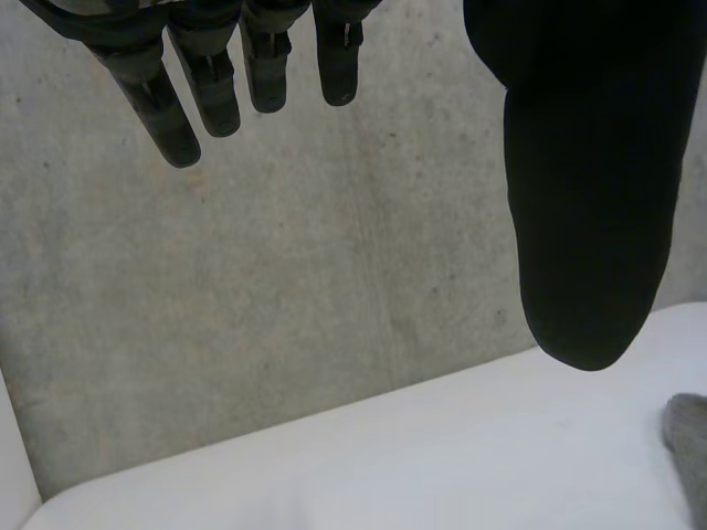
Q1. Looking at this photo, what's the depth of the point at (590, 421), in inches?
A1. 20.6 inches

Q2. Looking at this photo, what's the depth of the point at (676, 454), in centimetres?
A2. 42.1 centimetres

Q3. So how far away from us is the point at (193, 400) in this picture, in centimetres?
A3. 68.3 centimetres

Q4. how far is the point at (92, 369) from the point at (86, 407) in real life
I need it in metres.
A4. 0.060 metres

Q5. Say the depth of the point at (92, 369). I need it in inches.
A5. 25.5 inches

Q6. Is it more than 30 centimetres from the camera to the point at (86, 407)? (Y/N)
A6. Y

